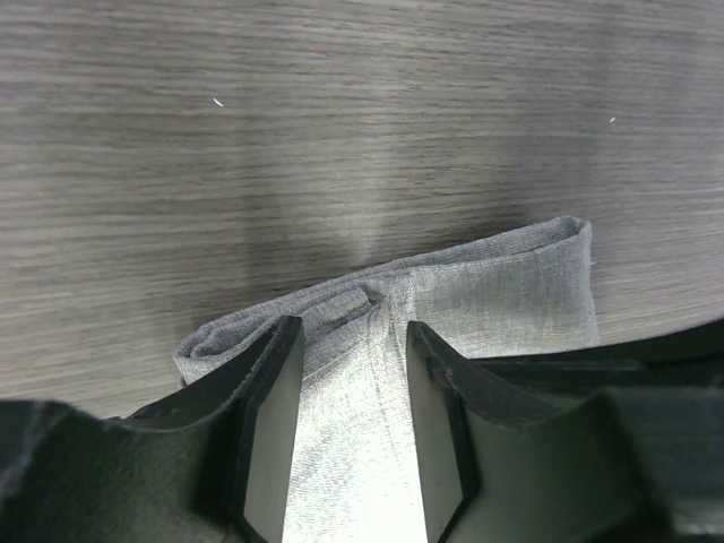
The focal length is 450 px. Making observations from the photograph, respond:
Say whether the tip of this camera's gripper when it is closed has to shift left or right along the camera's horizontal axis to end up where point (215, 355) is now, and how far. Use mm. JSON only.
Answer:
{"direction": "left", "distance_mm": 45}

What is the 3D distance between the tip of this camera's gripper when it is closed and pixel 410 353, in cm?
2.3

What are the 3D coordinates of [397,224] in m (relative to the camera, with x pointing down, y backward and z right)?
(-0.018, -0.165, 0.013)

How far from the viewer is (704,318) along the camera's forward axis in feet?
0.834

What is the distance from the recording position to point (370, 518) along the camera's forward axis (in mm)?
201

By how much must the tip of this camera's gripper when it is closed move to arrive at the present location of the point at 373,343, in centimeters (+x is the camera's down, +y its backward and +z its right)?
(0.8, -1.6, 0.7)

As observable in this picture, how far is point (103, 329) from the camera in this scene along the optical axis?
143mm

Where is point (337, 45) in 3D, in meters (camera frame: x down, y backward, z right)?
(-0.070, -0.136, -0.008)

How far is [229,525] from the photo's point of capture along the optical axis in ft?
0.238

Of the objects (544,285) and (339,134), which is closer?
(339,134)

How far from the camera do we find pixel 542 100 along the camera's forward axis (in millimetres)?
167

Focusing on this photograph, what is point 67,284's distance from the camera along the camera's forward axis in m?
0.135

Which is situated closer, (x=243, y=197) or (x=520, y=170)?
(x=243, y=197)

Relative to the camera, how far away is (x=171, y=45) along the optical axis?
0.122 metres

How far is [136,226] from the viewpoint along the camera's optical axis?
135 millimetres

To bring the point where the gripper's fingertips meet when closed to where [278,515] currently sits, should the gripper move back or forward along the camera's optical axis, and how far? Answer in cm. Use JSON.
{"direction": "back", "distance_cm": 4.2}

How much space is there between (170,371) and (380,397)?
8.0 centimetres

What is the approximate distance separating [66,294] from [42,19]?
75 mm

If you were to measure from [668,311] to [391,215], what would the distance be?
0.179m

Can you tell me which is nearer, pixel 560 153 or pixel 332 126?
pixel 332 126

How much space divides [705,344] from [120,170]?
6.63 inches

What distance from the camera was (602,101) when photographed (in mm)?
176

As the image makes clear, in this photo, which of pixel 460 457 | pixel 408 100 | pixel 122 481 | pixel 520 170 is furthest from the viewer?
pixel 520 170

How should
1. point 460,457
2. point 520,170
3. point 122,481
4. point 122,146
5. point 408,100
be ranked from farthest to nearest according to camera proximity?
1. point 520,170
2. point 408,100
3. point 122,146
4. point 460,457
5. point 122,481

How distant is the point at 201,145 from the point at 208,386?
3.09 inches

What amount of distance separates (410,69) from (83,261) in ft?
0.393

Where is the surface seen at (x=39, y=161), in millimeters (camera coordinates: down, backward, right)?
(-31, -121, -89)
